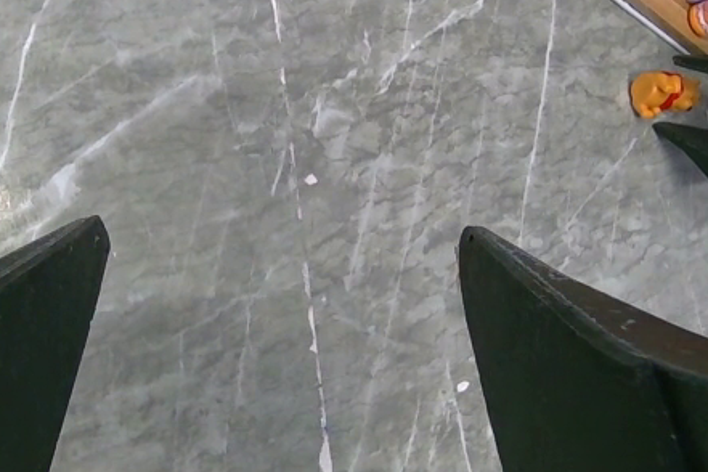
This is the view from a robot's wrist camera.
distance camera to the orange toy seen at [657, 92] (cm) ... 41.7
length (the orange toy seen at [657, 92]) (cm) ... 4.7
